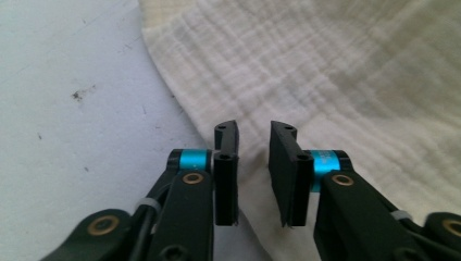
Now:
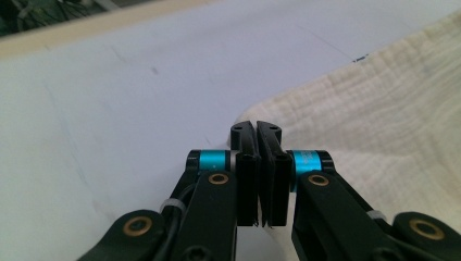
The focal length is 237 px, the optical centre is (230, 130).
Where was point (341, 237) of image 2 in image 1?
on the gripper
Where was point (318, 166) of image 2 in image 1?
on the gripper
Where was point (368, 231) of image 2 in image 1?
on the gripper
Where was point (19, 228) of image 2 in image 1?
out of view
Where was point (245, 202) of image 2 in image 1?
on the gripper
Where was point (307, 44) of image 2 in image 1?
out of view
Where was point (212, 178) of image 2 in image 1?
on the gripper
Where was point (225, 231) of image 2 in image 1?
on the gripper
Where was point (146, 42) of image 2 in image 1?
out of view
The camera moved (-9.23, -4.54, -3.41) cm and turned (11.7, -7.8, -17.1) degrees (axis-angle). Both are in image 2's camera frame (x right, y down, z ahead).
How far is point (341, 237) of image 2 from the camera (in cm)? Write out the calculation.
Match in image 1: it moves with the camera, so can't triangulate
Depth by eye ~ 5.2 cm
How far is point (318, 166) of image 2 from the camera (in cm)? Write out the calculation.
Match in image 1: it moves with the camera, so can't triangulate
Depth by eye ~ 8.2 cm
